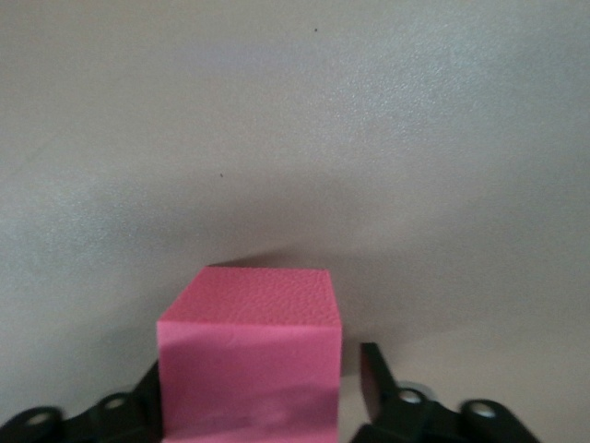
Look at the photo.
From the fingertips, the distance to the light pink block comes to 0.053 m.
